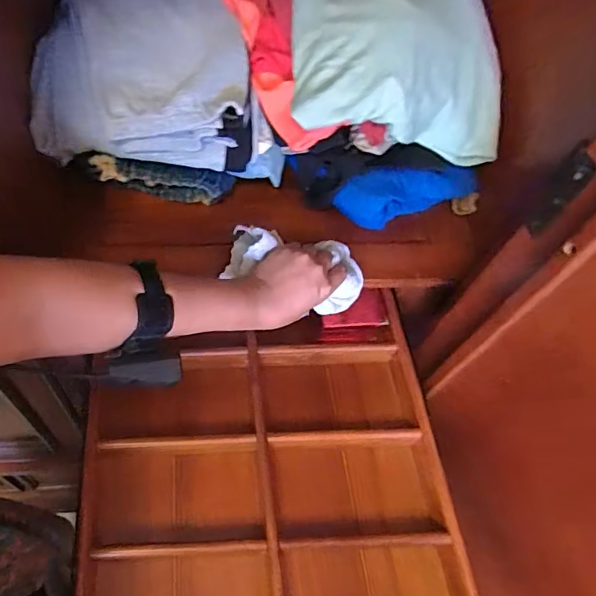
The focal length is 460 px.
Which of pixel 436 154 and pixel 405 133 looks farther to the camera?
pixel 436 154

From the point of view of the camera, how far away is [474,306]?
53.7 cm

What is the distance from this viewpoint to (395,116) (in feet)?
1.778

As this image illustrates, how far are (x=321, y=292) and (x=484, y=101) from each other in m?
0.311

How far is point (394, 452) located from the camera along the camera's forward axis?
22.01 inches

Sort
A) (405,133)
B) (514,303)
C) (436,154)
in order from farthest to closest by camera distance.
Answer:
(436,154), (405,133), (514,303)

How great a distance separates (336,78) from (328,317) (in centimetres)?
26.2

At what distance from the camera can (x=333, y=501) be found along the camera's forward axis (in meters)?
0.546

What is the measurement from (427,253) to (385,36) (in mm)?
257

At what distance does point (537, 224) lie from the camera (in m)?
0.466

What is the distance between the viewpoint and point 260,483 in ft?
1.637

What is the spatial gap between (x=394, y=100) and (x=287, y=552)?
19.05 inches

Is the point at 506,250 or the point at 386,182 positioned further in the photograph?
the point at 386,182

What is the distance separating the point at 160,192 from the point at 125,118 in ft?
0.402

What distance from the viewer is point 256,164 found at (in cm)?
59.8

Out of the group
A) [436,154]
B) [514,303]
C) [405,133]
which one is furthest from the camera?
[436,154]

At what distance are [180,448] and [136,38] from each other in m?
0.469

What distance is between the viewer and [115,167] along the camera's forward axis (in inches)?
23.16

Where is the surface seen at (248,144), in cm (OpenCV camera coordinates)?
(-6.5, -17.3, 56.6)

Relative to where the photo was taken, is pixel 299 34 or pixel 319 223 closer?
pixel 299 34

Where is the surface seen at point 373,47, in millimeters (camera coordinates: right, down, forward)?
(66, -244, 526)

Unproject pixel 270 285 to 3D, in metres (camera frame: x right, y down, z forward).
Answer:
(-0.035, -0.009, 0.507)

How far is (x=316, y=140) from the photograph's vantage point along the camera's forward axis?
58.8cm
